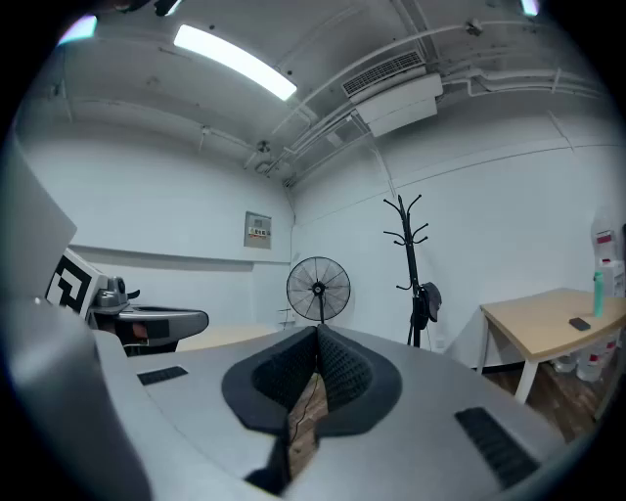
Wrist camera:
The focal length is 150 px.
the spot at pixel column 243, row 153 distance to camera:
199.3 cm
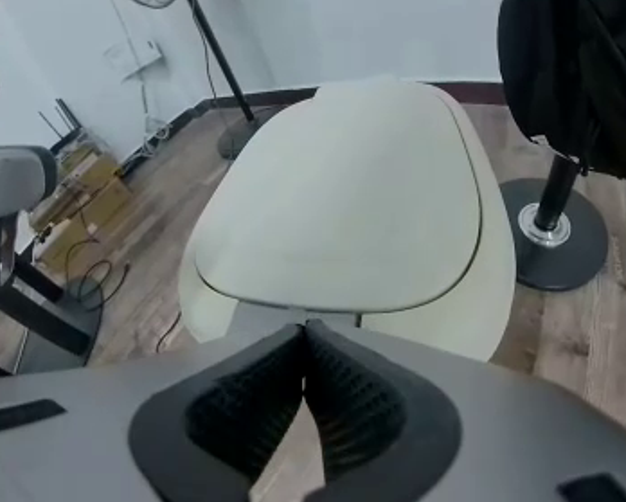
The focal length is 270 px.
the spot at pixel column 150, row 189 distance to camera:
123.1 cm
